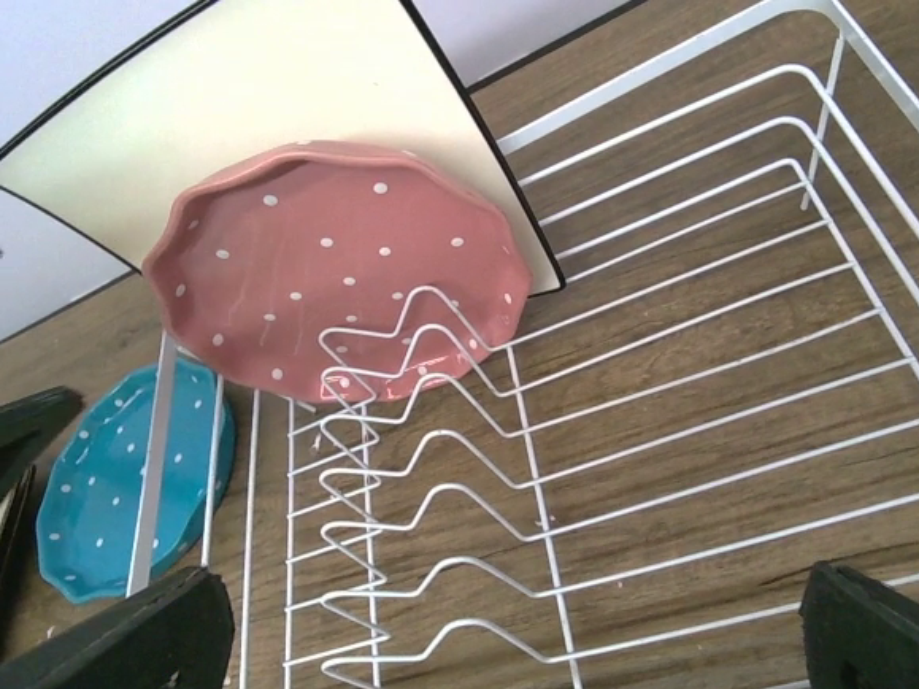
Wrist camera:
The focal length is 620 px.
Query: If you counted objects on each side of the photo's vertical midline, which side's count, left or right, would leave out the pink dotted plate at (308, 238)?
Result: Right
Query: The pink dotted plate at (308, 238) would vanish from the frame earliest under a pan in which direction, left or right?
Result: Right
